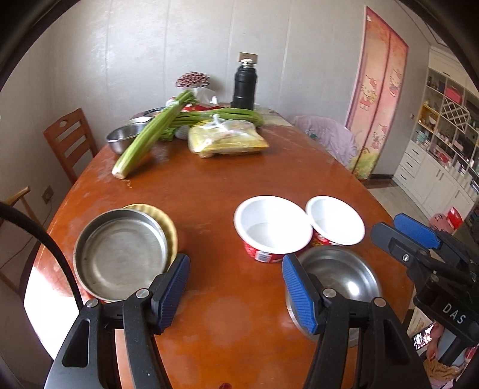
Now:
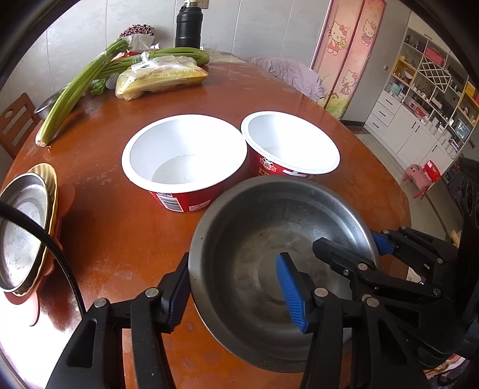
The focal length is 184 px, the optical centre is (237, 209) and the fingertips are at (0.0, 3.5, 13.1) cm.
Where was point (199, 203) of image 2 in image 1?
[279, 258]
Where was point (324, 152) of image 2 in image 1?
[355, 229]
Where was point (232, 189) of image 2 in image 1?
[302, 253]
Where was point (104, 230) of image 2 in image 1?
[208, 267]
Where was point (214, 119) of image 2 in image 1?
[289, 203]
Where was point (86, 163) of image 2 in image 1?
[179, 211]
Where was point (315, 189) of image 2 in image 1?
[347, 255]
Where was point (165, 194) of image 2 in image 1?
[264, 252]
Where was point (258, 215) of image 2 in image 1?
[313, 268]
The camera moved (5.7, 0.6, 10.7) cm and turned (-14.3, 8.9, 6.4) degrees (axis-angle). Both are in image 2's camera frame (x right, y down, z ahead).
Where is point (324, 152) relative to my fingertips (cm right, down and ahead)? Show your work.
Same point in image 1: (355, 229)
Lens distortion: too large to triangulate
Depth by eye ≈ 18.6 cm
Right of the camera ≈ 9.9 cm
Down from the camera ≈ -6.4 cm
Offset = (right, down, depth) - fingertips = (9.9, -6.4, 18.6) - (0.0, 3.5, 13.1) = (9.9, -9.9, 5.5) cm
Between the fingers? no
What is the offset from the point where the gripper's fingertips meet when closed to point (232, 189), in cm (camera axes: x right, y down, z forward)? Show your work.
Same point in image 1: (302, 253)
Lens distortion: too large to triangulate
Depth by eye ≈ 13.5 cm
Right of the camera = (x - centre x) × depth / focal length = (232 - 237) × 13.5 / 184 = -0.4 cm
Down from the camera = (y - centre y) × depth / focal length = (189 - 209) × 13.5 / 184 = -1.5 cm
Offset = (right, down, depth) - fingertips = (-0.4, -1.5, 13.5) - (0.0, 3.5, 13.1) = (-0.4, -5.0, 0.4) cm
Between the fingers? no
